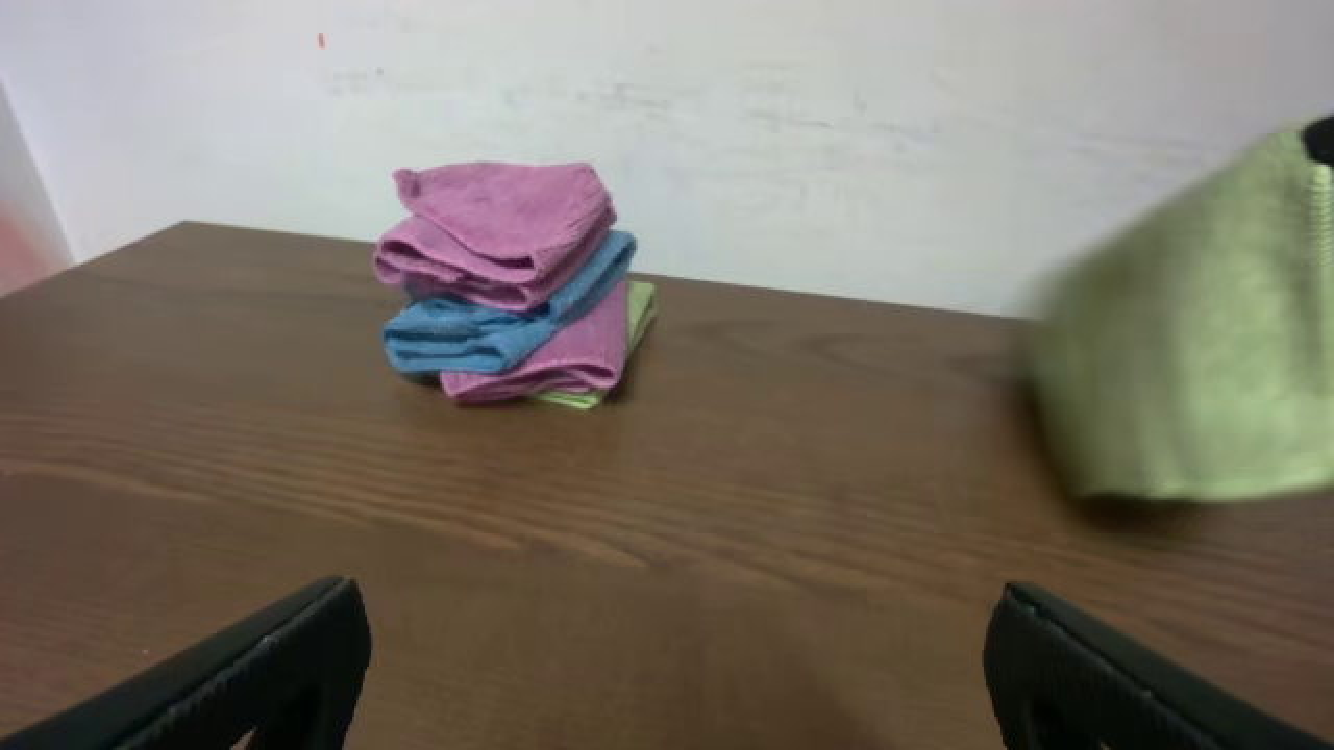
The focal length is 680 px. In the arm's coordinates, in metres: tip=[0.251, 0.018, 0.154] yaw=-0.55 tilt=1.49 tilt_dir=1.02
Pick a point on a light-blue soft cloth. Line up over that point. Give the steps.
Light-blue soft cloth: pixel (451, 334)
Going straight down, the gripper lands: below the image
Gap right in the image ≈ -0.123 m
Gap up in the image ≈ 0.296 m
Image right, in the arm's axes = (cos(yaw), sin(yaw)) = (cos(-0.55), sin(-0.55)) = (0.853, -0.523)
Image up, in the arm's axes = (-sin(yaw), cos(yaw)) = (0.523, 0.853)
Move = gap right * image right + gap up * image up = -0.123 * (0.853, -0.523) + 0.296 * (0.523, 0.853) = (0.050, 0.317) m
Goal = tip + move = (0.251, 0.018) + (0.050, 0.317) = (0.301, 0.335) m
Distance to move = sqrt(0.050^2 + 0.317^2) = 0.321 m
Lined up before the move (within 0.02 m)? 0.321 >= 0.02, so no
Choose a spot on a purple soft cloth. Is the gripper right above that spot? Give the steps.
Purple soft cloth: pixel (576, 363)
Going straight down, the gripper lands: below the image
Gap right in the image ≈ -0.047 m
Gap up in the image ≈ 0.289 m
Image right, in the arm's axes = (cos(yaw), sin(yaw)) = (cos(-0.55), sin(-0.55)) = (0.853, -0.523)
Image up, in the arm's axes = (-sin(yaw), cos(yaw)) = (0.523, 0.853)
Move = gap right * image right + gap up * image up = -0.047 * (0.853, -0.523) + 0.289 * (0.523, 0.853) = (0.111, 0.271) m
Goal = tip + move = (0.251, 0.018) + (0.111, 0.271) = (0.362, 0.289) m
Distance to move = sqrt(0.111^2 + 0.271^2) = 0.293 m
Lined up (within 0.02 m)? 0.293 >= 0.02, so no
